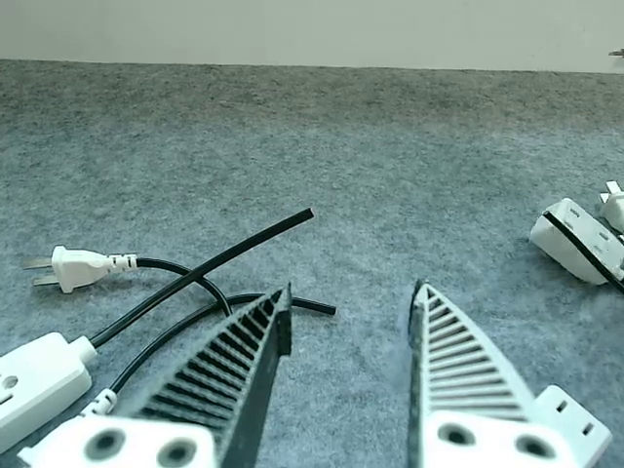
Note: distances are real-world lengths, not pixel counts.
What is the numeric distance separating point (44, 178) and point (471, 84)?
38.8 cm

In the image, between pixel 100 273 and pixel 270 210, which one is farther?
pixel 270 210

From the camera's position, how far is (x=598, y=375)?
0.740 ft

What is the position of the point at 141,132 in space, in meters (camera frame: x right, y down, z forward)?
(-0.132, -0.080, 0.343)

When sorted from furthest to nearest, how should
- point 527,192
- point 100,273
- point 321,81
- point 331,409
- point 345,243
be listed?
point 321,81 → point 527,192 → point 345,243 → point 100,273 → point 331,409

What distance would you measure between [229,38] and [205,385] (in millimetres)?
384

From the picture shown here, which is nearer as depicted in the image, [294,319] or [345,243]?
[294,319]

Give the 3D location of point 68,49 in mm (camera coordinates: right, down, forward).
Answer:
(-218, -167, 395)

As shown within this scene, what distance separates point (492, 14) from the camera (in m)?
0.421

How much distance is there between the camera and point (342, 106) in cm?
39.5

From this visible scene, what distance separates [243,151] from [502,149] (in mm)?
214

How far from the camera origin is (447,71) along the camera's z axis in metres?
0.462

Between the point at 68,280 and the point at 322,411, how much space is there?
0.144 metres

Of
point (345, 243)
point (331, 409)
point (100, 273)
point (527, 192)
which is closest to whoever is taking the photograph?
point (331, 409)

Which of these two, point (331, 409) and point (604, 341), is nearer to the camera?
point (331, 409)

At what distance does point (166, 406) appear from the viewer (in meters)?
0.086

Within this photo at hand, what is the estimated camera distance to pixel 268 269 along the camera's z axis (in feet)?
0.842

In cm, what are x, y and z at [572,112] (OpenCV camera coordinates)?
(25.0, -11.8, 42.3)

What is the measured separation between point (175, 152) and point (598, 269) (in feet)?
0.949

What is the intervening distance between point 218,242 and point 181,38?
23.4 cm

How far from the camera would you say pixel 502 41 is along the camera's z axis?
44.0cm

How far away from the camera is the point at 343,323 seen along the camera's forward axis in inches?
9.24

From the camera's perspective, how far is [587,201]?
32.8 centimetres
